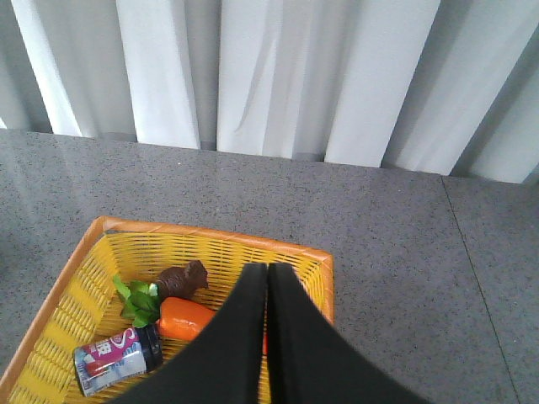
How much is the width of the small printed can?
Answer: About 4.2 centimetres
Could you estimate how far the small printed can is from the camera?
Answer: About 41.1 centimetres
